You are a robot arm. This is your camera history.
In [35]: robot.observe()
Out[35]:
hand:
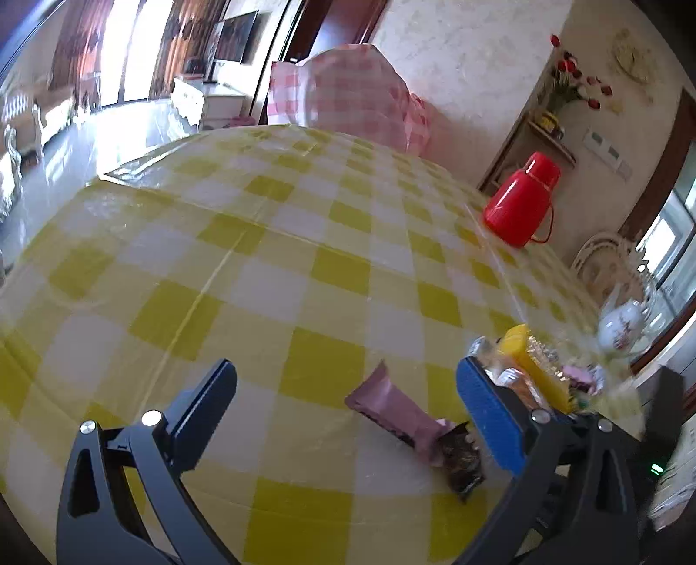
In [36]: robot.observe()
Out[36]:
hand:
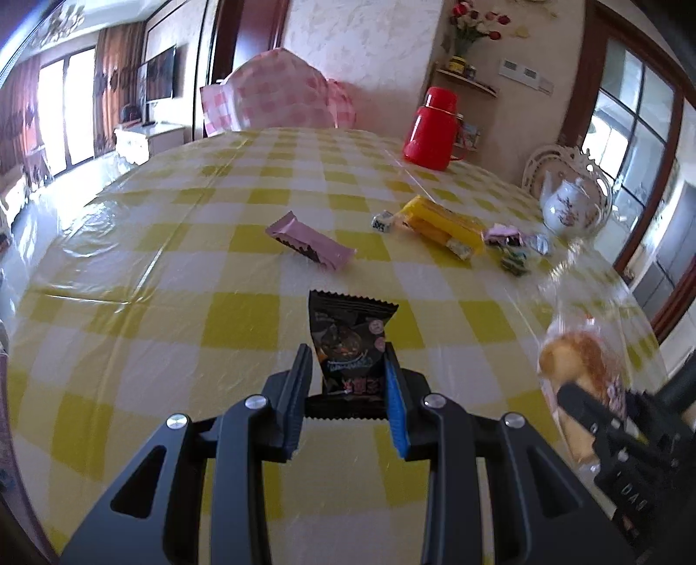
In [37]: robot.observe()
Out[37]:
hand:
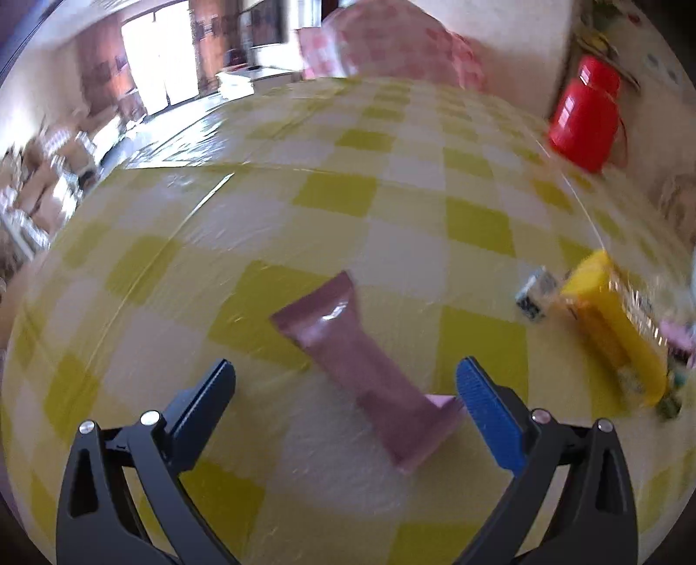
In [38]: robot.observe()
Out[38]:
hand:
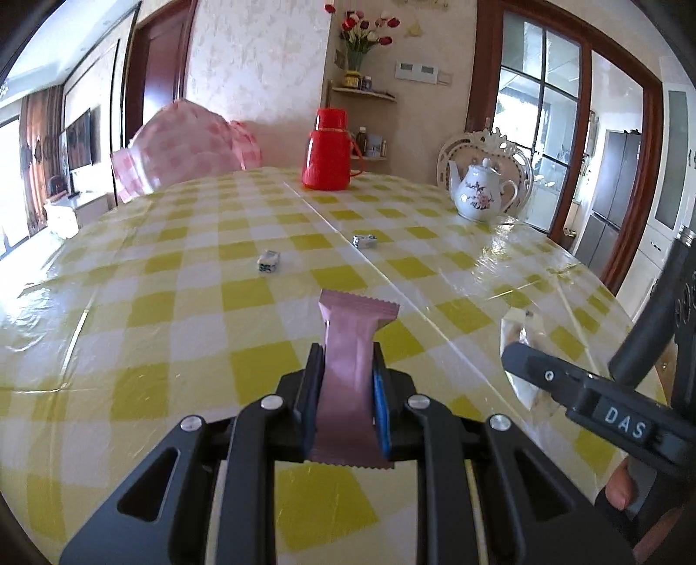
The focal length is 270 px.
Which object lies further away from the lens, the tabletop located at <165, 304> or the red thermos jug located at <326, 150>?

the red thermos jug

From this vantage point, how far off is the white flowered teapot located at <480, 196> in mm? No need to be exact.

583 mm

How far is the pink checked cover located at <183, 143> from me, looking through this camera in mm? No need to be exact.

935 mm

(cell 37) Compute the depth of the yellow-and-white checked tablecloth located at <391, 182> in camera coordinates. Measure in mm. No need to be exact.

219 mm

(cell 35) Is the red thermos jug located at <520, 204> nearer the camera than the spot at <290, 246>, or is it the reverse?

the spot at <290, 246>

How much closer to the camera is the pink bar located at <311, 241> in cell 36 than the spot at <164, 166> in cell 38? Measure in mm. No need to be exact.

649 mm

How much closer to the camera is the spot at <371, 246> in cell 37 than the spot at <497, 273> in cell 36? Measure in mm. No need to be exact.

147 mm

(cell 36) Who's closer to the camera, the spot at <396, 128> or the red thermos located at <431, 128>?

the red thermos located at <431, 128>

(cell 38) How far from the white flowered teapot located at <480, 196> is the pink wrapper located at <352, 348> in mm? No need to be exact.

628 mm

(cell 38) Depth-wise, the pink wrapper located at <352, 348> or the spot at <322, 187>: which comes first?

the pink wrapper located at <352, 348>

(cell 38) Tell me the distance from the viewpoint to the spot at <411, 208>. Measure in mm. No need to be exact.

642 mm

